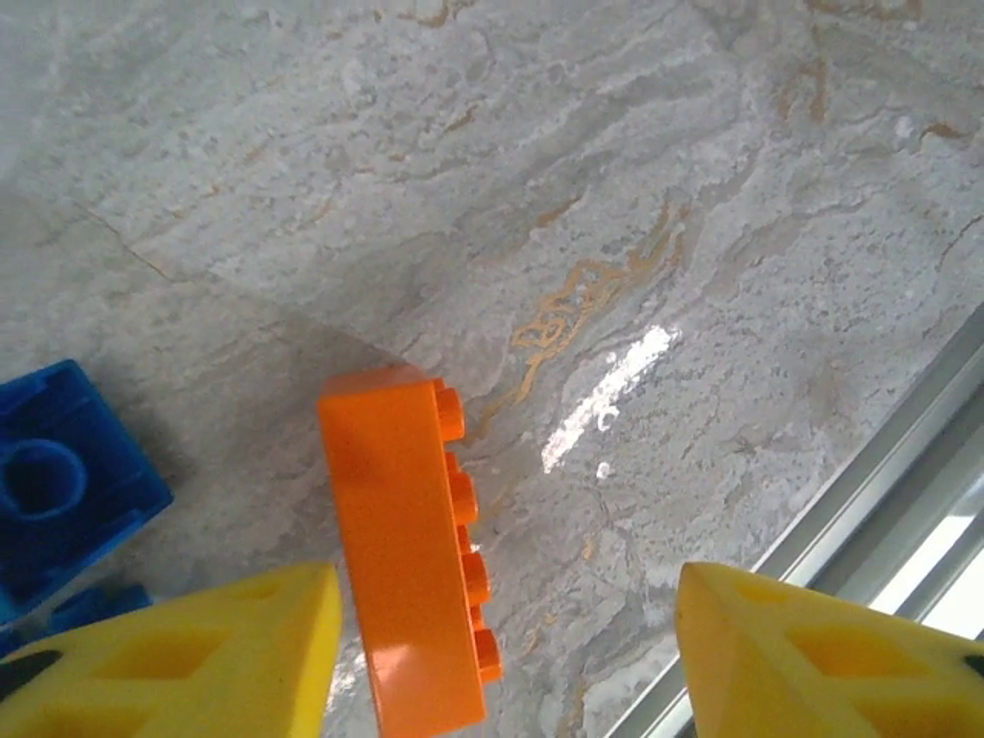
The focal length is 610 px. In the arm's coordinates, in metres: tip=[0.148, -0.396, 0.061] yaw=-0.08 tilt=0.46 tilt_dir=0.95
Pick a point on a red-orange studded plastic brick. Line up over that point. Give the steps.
Red-orange studded plastic brick: pixel (403, 545)
Where the gripper would land: (479, 548)
Error right in the image ≈ -0.014 m
Error up in the image ≈ 0.005 m
Image right, in the arm's axes = (cos(yaw), sin(yaw)) = (cos(-0.08), sin(-0.08)) = (0.997, -0.080)
Image up, in the arm's axes = (-sin(yaw), cos(yaw)) = (0.080, 0.997)
Move = error right × image right + error up × image up = -0.014 × (0.997, -0.080) + 0.005 × (0.080, 0.997) = (-0.014, 0.006) m
Target = tip + move = (0.148, -0.396) + (-0.014, 0.006) = (0.134, -0.390) m
Distance to move = √((-0.014)² + 0.006²) = 0.015 m
Lined up before moving (within 0.02 m)? 0.015 < 0.02, so yes
